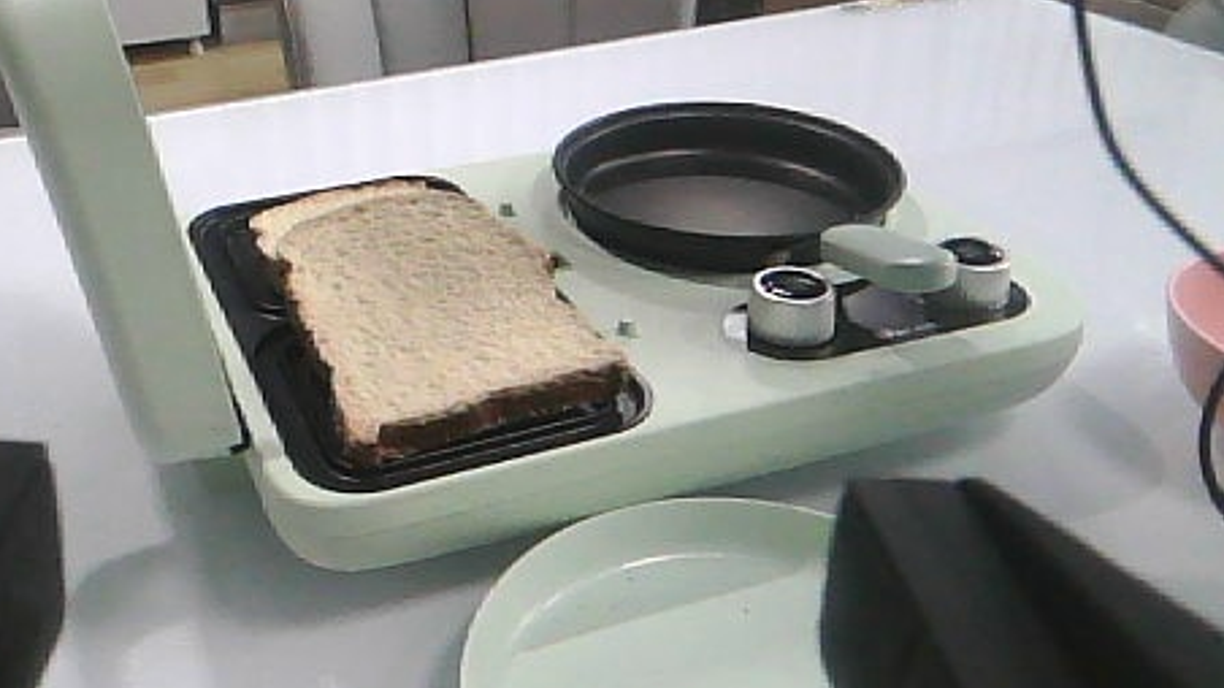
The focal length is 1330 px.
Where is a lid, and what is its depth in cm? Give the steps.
Pixel: (47, 14)
Edges: (42, 176), (149, 138)
Span in the image = √((149 - 42)² + (176 - 138)²) = 114 px
Physical span ≈ 3.1 cm
Depth = focal length · physical span / span in the image = 1330 · 3.1 / 114 = 36.2 cm
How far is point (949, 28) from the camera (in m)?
1.069
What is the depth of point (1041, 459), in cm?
55.1
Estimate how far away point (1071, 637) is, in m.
0.088
